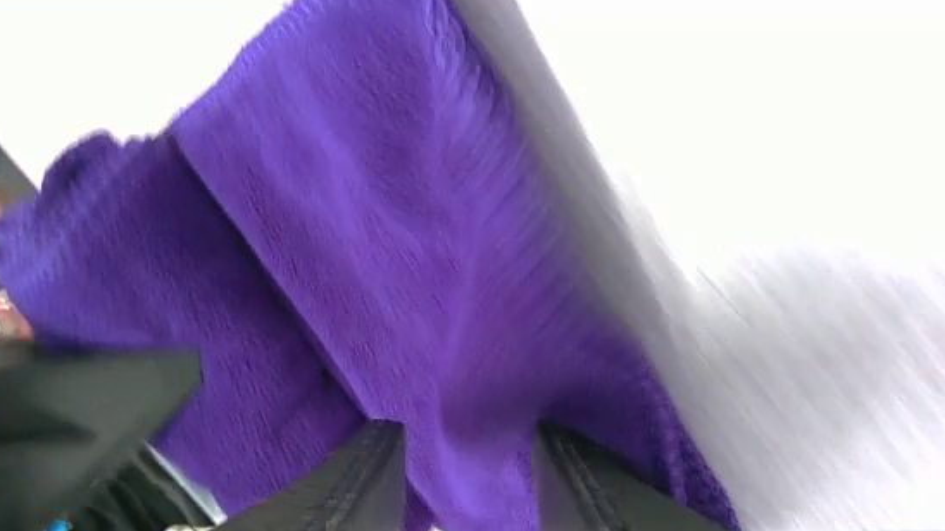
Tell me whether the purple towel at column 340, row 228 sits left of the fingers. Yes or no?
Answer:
yes
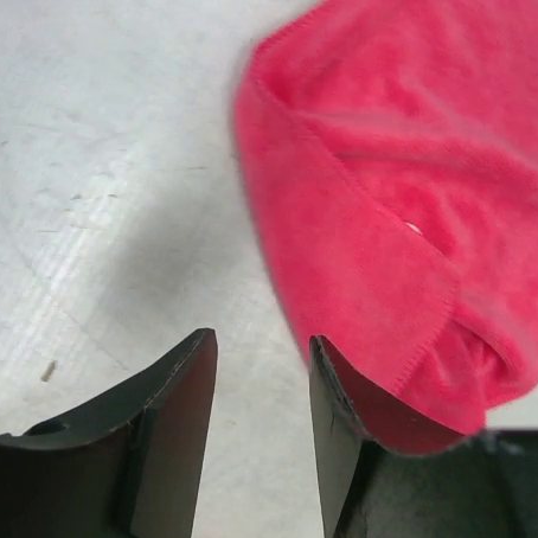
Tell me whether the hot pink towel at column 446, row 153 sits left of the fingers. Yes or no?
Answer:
no
